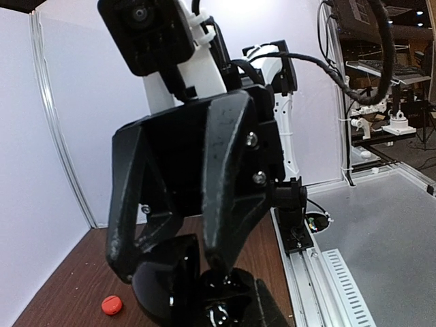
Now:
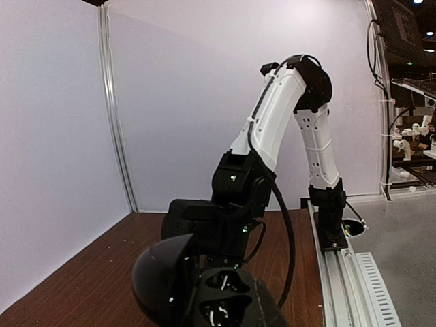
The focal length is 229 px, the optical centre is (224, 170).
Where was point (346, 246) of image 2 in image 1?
[311, 245]
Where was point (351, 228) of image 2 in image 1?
[315, 222]
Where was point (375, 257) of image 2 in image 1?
[343, 254]
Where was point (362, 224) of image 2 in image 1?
[326, 217]
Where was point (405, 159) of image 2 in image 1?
[364, 137]
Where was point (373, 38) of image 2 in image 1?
[324, 21]
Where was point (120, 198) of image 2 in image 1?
[77, 216]
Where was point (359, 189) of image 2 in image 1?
[321, 177]
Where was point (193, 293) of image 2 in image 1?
on the gripper
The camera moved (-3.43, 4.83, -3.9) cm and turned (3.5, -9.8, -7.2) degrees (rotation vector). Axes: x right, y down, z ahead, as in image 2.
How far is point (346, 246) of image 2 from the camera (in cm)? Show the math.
In image 1: (311, 245)
Lens distortion: too large to triangulate
Depth ≈ 46.7 cm
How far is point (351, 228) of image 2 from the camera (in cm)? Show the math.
In image 1: (315, 222)
Lens distortion: too large to triangulate
Depth ≈ 53.8 cm
